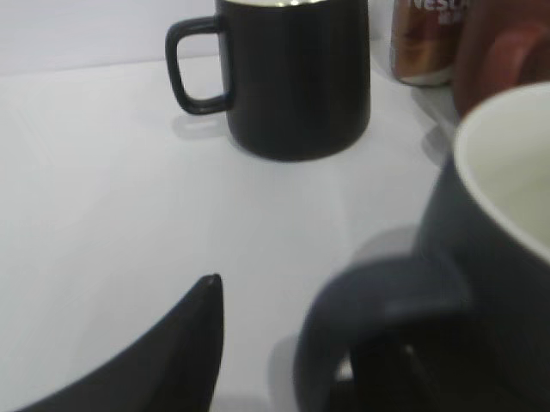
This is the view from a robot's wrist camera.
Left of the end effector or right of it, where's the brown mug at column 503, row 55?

Right

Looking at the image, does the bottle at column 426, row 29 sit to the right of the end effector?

Yes

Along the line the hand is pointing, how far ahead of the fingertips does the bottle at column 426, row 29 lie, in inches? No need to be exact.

Approximately 8 inches

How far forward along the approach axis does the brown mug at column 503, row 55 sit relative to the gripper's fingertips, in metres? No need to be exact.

Approximately 0.10 metres

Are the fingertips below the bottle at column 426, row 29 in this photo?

Yes

